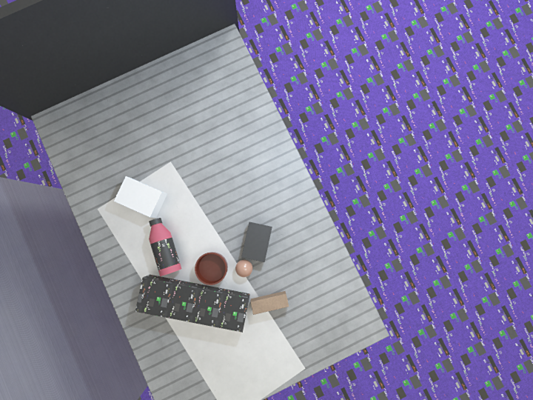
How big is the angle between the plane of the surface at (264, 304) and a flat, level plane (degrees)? 0
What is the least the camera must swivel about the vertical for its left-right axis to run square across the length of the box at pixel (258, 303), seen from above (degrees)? 74
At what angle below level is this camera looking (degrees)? 85
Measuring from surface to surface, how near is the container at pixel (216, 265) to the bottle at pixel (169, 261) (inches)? 1.4
